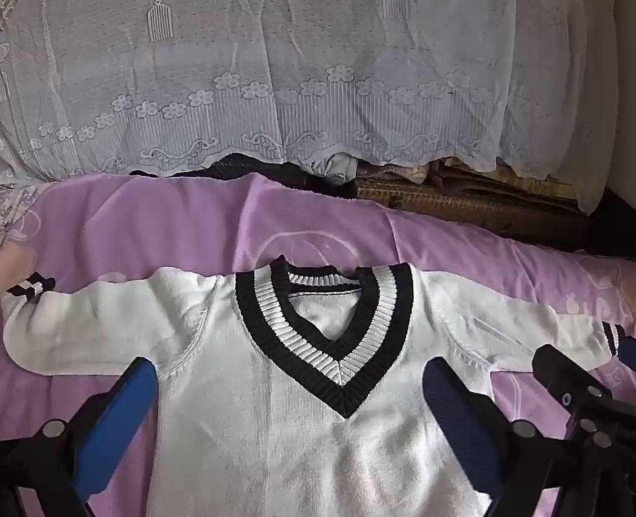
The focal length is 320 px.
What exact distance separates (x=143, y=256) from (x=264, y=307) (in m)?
0.20

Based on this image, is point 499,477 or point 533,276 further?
point 533,276

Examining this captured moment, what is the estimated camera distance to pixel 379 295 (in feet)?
1.26

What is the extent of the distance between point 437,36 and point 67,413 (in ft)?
2.54

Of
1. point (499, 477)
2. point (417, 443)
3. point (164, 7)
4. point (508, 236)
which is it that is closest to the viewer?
point (499, 477)

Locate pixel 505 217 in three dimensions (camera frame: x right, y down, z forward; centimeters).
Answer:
(45.2, -10.0, 67.8)

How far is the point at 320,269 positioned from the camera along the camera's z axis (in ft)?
1.43

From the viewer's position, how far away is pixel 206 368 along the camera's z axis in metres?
0.30

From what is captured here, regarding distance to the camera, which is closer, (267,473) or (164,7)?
(267,473)

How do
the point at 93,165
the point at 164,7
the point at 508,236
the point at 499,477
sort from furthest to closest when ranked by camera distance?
the point at 508,236, the point at 93,165, the point at 164,7, the point at 499,477

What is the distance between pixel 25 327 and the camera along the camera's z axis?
0.876 feet

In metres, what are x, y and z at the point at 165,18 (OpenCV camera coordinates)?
(-0.279, -0.470, 0.442)

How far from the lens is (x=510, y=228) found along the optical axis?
0.69 metres

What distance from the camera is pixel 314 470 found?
0.23 metres

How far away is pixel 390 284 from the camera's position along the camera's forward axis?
1.287ft

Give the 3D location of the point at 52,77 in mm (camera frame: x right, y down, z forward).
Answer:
(-567, -412, 439)

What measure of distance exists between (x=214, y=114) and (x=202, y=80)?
78 mm

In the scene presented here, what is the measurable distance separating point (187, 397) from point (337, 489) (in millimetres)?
161

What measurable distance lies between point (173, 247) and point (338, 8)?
1.685 ft

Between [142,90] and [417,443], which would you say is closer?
[417,443]

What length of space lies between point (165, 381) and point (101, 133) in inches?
23.05

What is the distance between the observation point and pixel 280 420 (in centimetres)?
26.2

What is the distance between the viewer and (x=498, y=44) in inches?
17.83
